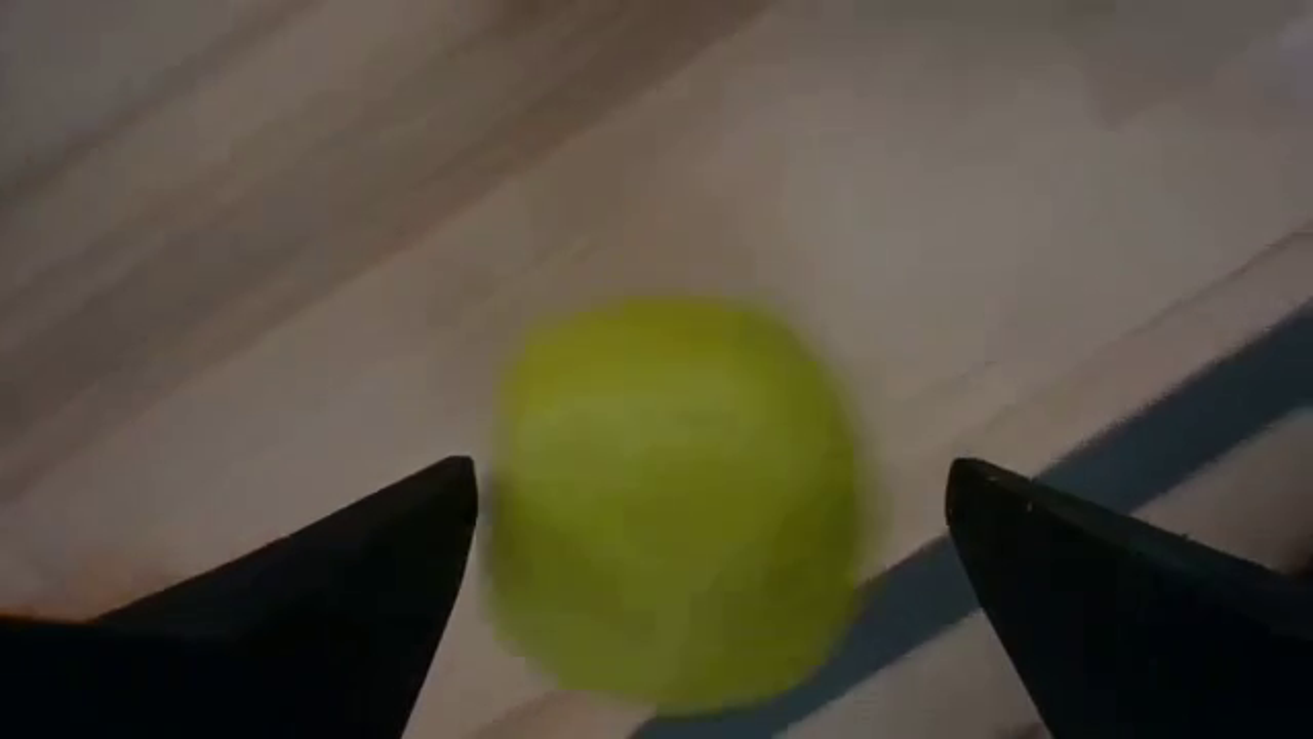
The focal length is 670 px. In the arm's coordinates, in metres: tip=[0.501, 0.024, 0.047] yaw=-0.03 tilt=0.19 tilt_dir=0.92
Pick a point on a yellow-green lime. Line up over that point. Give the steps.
Yellow-green lime: pixel (673, 503)
Going straight down, the gripper lands at: (715, 479)
Error right in the image ≈ -0.007 m
Error up in the image ≈ -0.004 m
Image right, in the arm's axes = (cos(yaw), sin(yaw)) = (cos(-0.03), sin(-0.03)) = (1.000, -0.030)
Image up, in the arm's axes = (-sin(yaw), cos(yaw)) = (0.030, 1.000)
Move = error right × image right + error up × image up = -0.007 × (1.000, -0.030) + (-0.004) × (0.030, 1.000) = (-0.007, -0.004) m
New position = tip + move = (0.501, 0.024) + (-0.007, -0.004) = (0.494, 0.020) m
Length of the move = √((-0.007)² + (-0.004)²) = 0.008 m
Lined up to begin with (within 0.02 m)? 0.008 < 0.02, so yes
